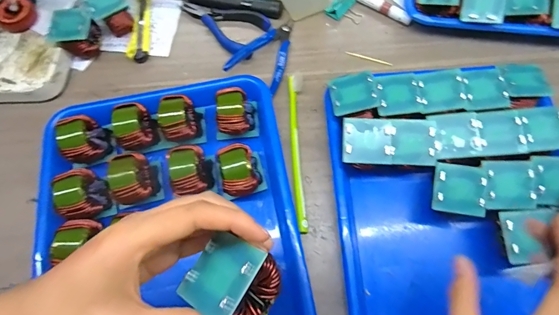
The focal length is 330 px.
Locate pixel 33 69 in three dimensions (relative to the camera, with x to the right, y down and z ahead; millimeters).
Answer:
(-294, -106, 415)

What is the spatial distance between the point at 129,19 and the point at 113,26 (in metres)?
0.022

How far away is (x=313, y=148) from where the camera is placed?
1.261 feet

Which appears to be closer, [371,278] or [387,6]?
[371,278]

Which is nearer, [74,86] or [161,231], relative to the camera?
[161,231]

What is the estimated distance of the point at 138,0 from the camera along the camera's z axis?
470 millimetres

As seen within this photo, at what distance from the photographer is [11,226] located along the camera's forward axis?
0.376 meters

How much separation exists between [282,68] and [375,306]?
28.4 centimetres

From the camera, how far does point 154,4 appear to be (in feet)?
1.541

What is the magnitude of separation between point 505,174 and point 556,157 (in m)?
0.053

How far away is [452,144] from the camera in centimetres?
32.2

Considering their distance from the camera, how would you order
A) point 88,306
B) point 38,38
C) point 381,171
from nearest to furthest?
point 88,306 < point 381,171 < point 38,38

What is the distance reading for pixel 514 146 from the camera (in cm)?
31.6

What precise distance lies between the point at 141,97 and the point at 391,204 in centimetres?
29.9

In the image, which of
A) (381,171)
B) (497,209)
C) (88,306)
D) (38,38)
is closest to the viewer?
(88,306)

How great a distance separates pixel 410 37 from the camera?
0.441 m

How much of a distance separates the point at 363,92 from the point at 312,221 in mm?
145

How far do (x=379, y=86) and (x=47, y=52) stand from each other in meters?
0.398

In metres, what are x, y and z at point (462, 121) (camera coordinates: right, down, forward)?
(0.183, -0.036, 0.323)

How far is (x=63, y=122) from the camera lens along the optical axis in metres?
0.355

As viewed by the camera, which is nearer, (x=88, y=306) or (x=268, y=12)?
(x=88, y=306)

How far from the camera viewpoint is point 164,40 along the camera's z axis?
454 millimetres

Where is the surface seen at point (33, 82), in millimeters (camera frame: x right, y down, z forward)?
(-285, -88, 403)
